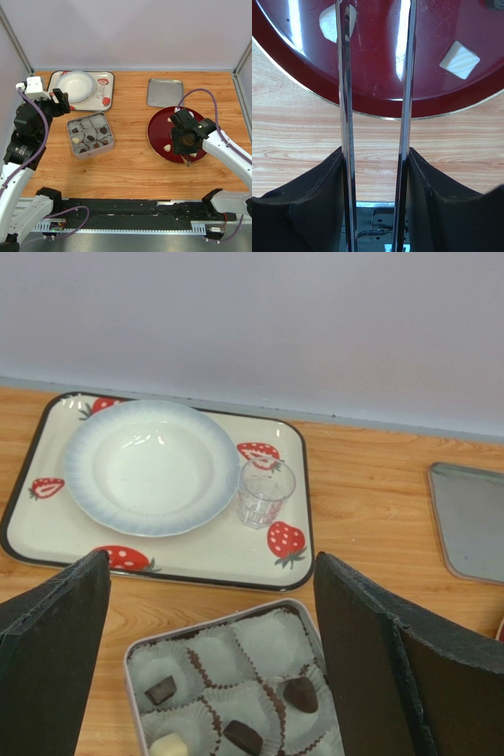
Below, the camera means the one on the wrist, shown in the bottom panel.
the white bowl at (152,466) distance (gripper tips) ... 43.6 centimetres
